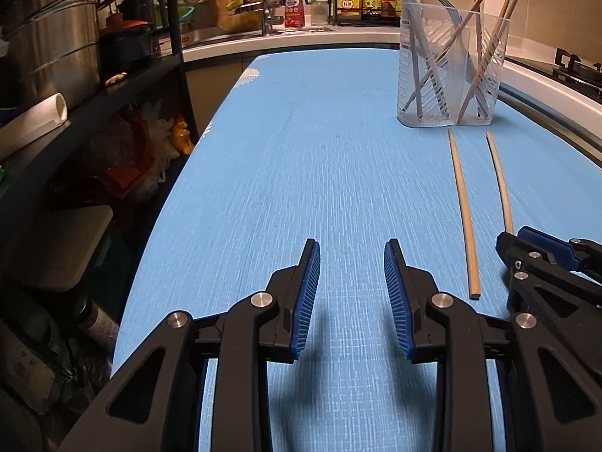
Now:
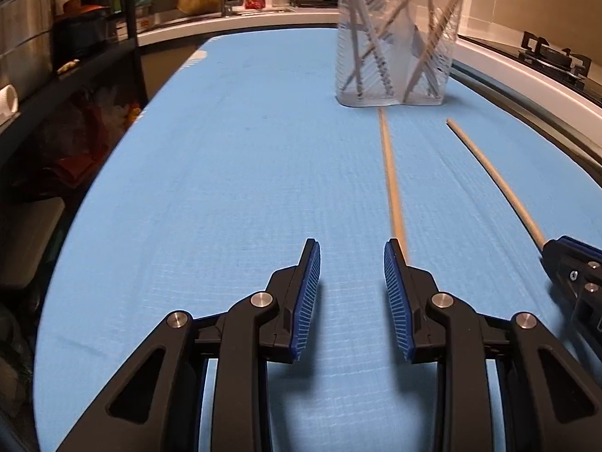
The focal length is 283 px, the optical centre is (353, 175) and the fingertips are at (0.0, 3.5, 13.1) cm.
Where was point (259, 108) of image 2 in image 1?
[327, 128]
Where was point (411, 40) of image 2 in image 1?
[465, 66]
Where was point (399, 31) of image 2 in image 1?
[453, 58]
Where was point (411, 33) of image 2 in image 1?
[465, 59]
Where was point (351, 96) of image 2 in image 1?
[412, 117]
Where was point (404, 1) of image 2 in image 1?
[458, 30]
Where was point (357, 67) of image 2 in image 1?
[418, 90]
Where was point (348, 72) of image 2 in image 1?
[409, 95]
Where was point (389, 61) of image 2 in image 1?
[446, 86]
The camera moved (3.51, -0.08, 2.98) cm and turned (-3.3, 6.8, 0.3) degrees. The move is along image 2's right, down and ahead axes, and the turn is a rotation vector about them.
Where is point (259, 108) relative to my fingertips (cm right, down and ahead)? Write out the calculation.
In image 1: (327, 128)
Lens distortion: too large to triangulate
Estimated depth ≈ 30.0 cm
Right of the camera ≈ -10.6 cm
Down from the camera ≈ -7.5 cm
From the fingertips = (right, down, depth) − fingertips = (-10.6, -7.5, 30.0) − (0.0, 3.5, 13.1) = (-10.6, -11.0, 16.9) cm
Would the fingertips close on that exact spot? no
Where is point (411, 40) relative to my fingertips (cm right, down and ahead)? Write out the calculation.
In image 1: (465, 66)
Lens distortion: too large to triangulate
Estimated depth ≈ 29.7 cm
Right of the camera ≈ 6.8 cm
Down from the camera ≈ -15.7 cm
From the fingertips = (right, down, depth) − fingertips = (6.8, -15.7, 29.7) − (0.0, 3.5, 13.1) = (6.8, -19.2, 16.6) cm
Would the fingertips close on that exact spot? no
